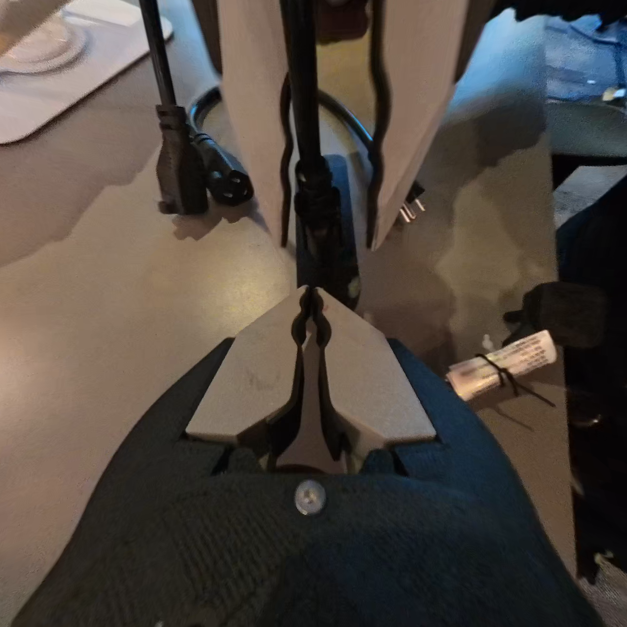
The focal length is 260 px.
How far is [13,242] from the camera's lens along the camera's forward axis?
0.622ft

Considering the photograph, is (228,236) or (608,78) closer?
(228,236)

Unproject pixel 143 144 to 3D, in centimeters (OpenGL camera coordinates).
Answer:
(-14.7, 14.6, -22.8)

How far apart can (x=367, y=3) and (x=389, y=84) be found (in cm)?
6.7

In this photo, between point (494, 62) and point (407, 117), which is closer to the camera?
point (407, 117)

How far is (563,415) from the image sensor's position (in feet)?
0.526

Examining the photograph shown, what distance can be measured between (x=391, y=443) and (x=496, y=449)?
0.024 m

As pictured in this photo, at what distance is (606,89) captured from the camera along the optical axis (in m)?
1.529

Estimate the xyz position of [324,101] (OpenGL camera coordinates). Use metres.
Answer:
(0.010, 0.201, -0.249)

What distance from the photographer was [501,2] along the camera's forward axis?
0.199 metres

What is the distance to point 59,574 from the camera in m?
0.044

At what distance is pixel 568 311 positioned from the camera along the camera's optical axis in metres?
0.139

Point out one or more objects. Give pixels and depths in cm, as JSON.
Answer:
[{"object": "pale table", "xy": [136, 305], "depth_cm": 17.6}, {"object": "white mat", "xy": [68, 85], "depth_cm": 24.7}, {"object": "black plug", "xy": [317, 200], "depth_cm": 11.5}, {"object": "white tag", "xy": [502, 363], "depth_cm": 14.0}]

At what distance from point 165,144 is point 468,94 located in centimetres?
29.3

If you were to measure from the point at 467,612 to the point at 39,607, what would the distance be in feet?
0.211

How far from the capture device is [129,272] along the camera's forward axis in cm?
18.5

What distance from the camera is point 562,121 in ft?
1.111

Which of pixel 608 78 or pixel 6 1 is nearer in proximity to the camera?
pixel 6 1
